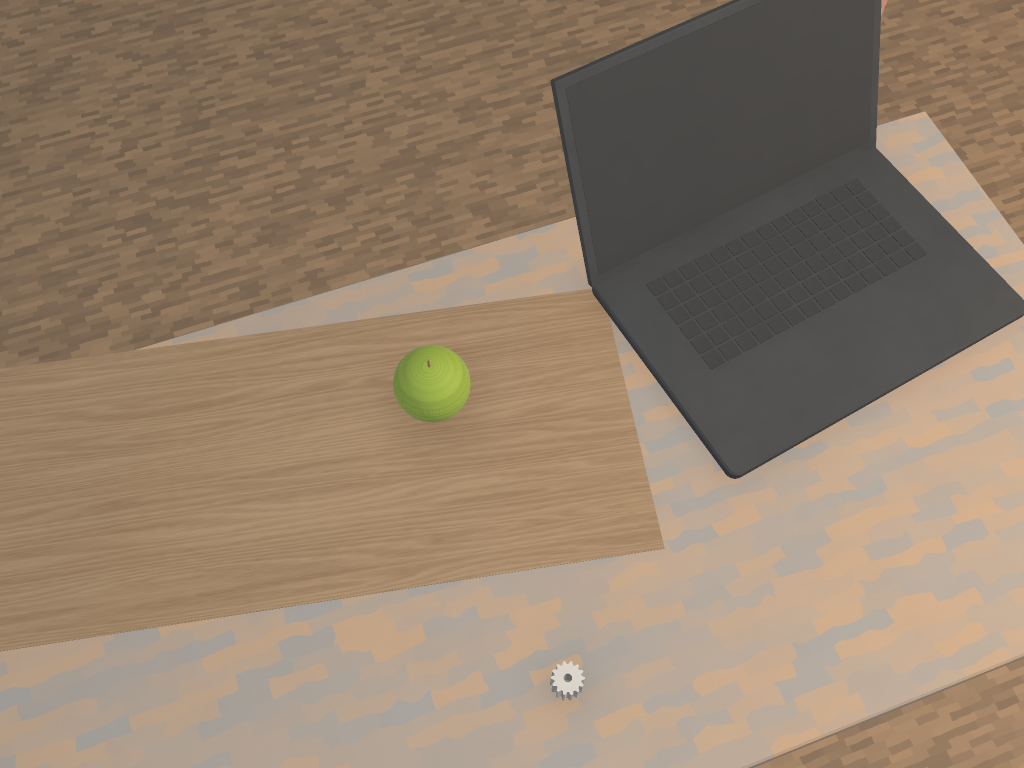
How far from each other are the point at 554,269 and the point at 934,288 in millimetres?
374

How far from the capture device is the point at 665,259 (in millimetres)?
1037

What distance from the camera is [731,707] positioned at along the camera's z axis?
84.2 centimetres

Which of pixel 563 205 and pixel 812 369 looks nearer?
pixel 812 369

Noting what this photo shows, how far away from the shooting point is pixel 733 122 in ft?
3.26

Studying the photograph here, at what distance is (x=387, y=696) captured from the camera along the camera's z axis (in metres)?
0.85

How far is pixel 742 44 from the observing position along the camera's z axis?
95.0 centimetres

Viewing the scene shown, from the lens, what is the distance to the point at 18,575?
35.32 inches

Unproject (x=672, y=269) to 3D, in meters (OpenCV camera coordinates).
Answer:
(0.159, -0.114, 1.031)

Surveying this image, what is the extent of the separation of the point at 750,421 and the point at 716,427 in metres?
0.03

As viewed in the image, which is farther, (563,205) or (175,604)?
(563,205)

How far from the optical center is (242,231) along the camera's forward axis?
200.9cm

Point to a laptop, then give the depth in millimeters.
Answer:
(764, 224), 1056 millimeters

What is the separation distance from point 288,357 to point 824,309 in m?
0.52

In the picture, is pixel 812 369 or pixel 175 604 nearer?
pixel 175 604

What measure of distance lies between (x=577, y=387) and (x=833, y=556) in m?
0.27

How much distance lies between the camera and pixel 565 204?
203.6 centimetres

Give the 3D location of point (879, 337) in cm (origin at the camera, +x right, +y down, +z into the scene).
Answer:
(35.1, -4.4, 99.2)
